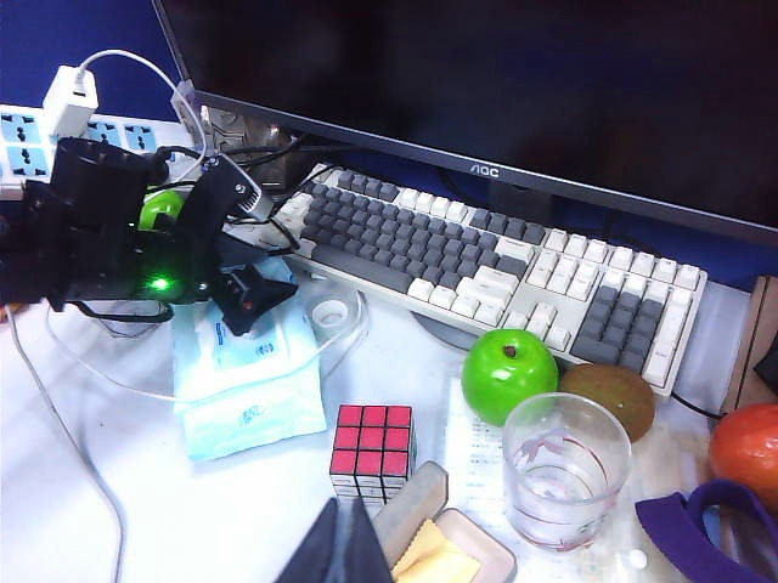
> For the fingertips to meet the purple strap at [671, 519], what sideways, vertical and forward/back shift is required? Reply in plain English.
Should be 18.1 cm to the right, 22.7 cm down and 16.6 cm forward.
